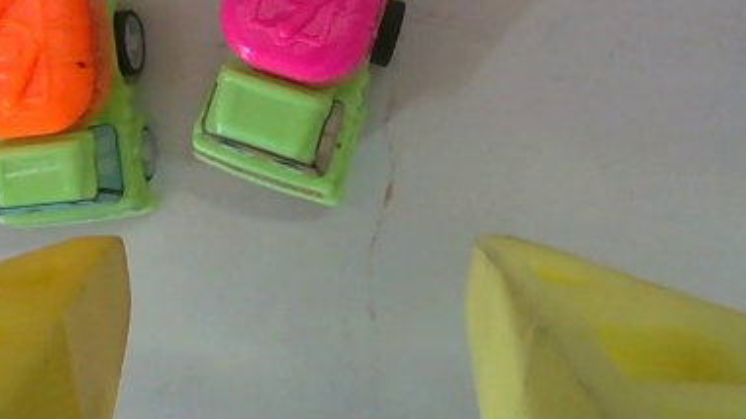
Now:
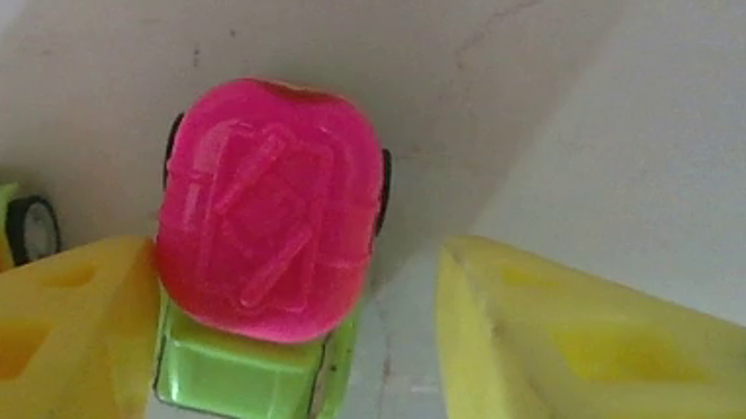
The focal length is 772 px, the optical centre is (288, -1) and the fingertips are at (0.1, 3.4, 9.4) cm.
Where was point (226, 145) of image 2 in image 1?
out of view
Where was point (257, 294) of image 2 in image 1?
[290, 29]
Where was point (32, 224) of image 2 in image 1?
[129, 32]
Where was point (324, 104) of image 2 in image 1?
out of view
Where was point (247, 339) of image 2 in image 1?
[278, 77]
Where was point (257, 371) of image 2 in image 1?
[281, 104]
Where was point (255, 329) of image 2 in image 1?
[284, 65]
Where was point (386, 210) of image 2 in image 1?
[397, 45]
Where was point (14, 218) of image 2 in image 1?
[118, 22]
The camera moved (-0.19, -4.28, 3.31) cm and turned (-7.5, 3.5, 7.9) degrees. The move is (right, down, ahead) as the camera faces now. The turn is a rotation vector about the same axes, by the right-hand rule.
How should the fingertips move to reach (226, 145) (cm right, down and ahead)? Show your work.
In image 1: out of view, so can't triangulate
Depth ≈ 8.6 cm
Right of the camera = (x - centre x) × depth / focal length = (226 - 288) × 8.6 / 772 = -0.7 cm
Down from the camera = (y - centre y) × depth / focal length = (145 - (-1)) × 8.6 / 772 = 1.6 cm
From the fingertips = (right, down, depth) - fingertips = (-0.7, 1.6, 8.6) - (0.1, 3.4, 9.4) = (-0.8, -1.8, -0.8) cm
Between the fingers? no
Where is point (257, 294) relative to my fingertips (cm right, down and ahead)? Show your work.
In image 1: (290, 29)
Lens distortion: small
Corrected for the turn = (290, 29) rotated by (7.5, -3.5, -7.9) degrees = (240, -69)
Shift in y = -69 - 294 = -363 px
Pixels from centre = -69 - (-1) = -68 px
Depth = (focal length × move down - pixels from centre × move ahead) / shift = (772 × (-4.28) - (-68) × 3.31) / (-363) = (-3304.16 - (-225.08)) / (-363) = -3079.08 / (-363) = 8.5 cm
Right of the camera = (x - centre x) × depth / focal length = (257 - 288) × 8.5 / 772 = -0.3 cm
Down from the camera = (y - centre y) × depth / focal length = (294 - (-1)) × 8.5 / 772 = 3.2 cm
From the fingertips = (right, down, depth) - fingertips = (-0.3, 3.2, 8.5) - (0.1, 3.4, 9.4) = (-0.4, -0.2, -0.9) cm
Between the fingers? yes
